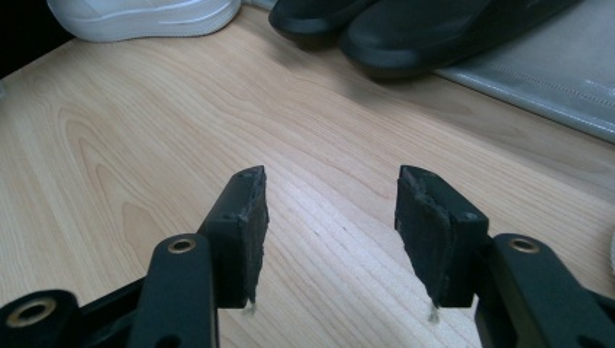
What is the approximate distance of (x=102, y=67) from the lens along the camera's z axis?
0.365m

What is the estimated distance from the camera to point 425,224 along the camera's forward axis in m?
0.083

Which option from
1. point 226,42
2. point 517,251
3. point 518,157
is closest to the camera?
point 517,251

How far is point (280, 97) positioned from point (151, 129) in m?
0.121

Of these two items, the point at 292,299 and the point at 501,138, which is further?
the point at 501,138

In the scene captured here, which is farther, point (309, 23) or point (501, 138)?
point (309, 23)

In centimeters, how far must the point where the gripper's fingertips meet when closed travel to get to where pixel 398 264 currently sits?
9.0

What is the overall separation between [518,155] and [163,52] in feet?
1.186

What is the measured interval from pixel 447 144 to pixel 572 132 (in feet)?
0.255

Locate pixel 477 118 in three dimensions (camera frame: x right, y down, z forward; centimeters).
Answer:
(12.3, -4.0, 22.5)

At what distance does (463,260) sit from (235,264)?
53mm

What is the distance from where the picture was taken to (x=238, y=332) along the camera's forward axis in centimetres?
17.3

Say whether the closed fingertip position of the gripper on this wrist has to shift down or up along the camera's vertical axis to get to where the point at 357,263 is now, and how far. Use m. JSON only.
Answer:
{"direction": "down", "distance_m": 0.045}

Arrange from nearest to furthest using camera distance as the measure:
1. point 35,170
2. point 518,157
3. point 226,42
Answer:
point 518,157 → point 35,170 → point 226,42

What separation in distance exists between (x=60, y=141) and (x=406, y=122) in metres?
0.318

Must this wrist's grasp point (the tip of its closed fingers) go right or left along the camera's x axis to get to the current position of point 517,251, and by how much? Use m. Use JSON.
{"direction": "right", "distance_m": 0.035}

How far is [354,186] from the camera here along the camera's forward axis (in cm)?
21.2

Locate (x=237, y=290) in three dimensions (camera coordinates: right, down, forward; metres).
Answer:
(-0.016, 0.028, 0.075)

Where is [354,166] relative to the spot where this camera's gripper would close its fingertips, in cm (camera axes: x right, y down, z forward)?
(2.5, -1.2, 10.9)

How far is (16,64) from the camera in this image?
41.2 cm

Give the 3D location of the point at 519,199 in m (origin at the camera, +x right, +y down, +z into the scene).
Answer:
(0.126, 0.015, 0.186)

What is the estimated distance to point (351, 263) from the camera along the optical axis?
0.183 metres

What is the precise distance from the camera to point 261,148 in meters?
0.247

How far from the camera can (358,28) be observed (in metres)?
0.246

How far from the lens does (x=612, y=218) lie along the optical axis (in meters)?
0.171

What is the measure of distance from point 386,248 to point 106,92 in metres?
0.327

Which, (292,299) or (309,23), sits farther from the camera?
(309,23)
